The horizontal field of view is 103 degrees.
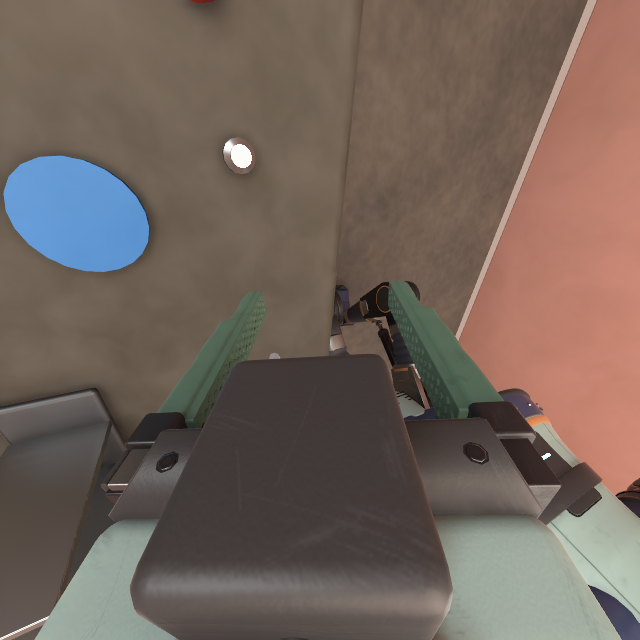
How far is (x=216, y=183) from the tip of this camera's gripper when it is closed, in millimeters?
120

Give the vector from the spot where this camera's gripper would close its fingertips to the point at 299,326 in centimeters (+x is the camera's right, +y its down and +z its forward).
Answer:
(-2.6, 2.2, 11.7)

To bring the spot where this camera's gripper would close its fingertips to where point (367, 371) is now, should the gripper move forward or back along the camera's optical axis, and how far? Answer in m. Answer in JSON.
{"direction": "back", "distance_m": 0.122}

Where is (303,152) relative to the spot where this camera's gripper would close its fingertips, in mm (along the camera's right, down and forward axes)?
(-17, -118, 35)

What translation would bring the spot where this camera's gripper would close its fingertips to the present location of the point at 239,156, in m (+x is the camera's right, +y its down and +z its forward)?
(-0.059, -0.097, 0.007)

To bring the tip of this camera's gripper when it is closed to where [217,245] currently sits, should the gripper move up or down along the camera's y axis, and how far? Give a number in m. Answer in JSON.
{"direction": "up", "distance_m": 0.047}

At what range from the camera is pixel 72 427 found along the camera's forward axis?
0.743 ft

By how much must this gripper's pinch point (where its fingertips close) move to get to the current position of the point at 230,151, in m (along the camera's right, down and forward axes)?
(-0.065, -0.100, 0.006)

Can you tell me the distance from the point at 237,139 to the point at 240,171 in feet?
0.062

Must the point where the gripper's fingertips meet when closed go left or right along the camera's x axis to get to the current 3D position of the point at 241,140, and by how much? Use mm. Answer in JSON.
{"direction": "left", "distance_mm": 58}

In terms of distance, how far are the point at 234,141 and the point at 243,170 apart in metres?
0.017

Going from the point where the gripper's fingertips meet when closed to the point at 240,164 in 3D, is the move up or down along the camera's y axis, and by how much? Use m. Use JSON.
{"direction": "up", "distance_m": 0.093}

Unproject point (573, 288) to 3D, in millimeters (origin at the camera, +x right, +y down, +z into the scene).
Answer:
(1243, -154, 1253)

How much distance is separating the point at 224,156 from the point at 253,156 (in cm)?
2.0

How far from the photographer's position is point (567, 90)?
1.164m

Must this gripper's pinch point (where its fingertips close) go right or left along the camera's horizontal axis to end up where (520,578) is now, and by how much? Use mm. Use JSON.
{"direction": "right", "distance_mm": 25}

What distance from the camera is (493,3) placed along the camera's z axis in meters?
0.898

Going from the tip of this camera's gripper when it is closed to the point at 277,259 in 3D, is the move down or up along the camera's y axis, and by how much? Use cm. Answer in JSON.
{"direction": "up", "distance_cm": 4.1}

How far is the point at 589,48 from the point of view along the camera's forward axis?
108.3 cm

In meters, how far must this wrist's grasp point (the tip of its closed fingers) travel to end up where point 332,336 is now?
0.527
